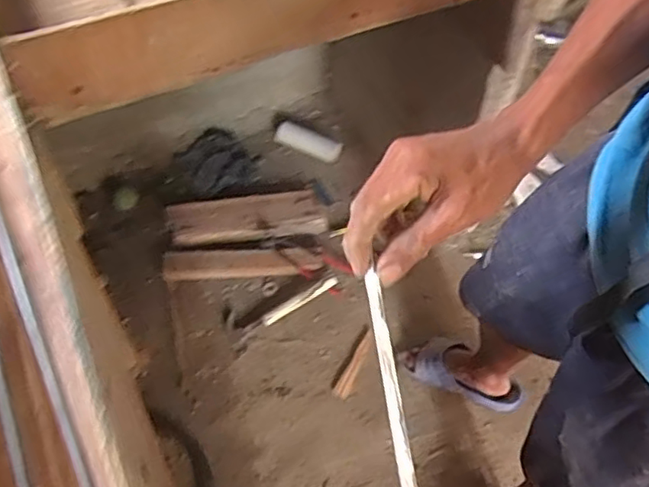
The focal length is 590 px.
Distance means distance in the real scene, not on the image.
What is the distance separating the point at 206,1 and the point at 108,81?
153mm

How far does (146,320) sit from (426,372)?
0.665 m

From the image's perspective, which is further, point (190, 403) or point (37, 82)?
point (190, 403)

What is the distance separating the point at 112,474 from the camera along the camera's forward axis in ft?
0.950

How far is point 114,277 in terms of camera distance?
1470 millimetres

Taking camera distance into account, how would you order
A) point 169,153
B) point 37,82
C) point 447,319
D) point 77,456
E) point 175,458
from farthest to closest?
point 169,153 > point 447,319 > point 175,458 > point 37,82 > point 77,456

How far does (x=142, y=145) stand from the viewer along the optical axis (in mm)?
1685

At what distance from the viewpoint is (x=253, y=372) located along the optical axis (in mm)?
1337

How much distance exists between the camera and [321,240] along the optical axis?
1.526 metres

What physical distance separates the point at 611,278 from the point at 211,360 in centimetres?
102.1

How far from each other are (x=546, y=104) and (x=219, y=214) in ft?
3.995

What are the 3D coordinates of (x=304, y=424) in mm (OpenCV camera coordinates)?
(-44, 390, 1272)

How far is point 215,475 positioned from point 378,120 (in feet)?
3.333

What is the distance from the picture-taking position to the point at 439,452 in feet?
4.066

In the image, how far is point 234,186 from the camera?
5.257 feet

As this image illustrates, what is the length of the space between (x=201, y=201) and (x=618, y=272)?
1210 mm

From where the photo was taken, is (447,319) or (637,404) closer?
(637,404)

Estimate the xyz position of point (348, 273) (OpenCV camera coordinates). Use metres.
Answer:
(0.061, 0.076, 1.483)

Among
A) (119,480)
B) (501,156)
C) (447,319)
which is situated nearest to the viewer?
(119,480)

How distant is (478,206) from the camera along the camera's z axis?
390 mm

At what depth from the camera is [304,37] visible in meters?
0.792

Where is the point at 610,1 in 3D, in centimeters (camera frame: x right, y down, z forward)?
(19.2, -16.3, 39.6)

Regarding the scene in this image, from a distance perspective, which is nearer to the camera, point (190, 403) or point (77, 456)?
point (77, 456)
